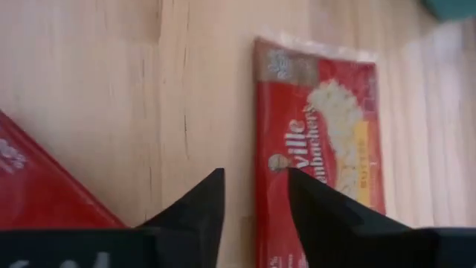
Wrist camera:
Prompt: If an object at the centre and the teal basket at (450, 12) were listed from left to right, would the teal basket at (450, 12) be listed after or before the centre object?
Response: after

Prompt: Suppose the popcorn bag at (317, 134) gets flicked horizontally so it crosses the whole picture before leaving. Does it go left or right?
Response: left

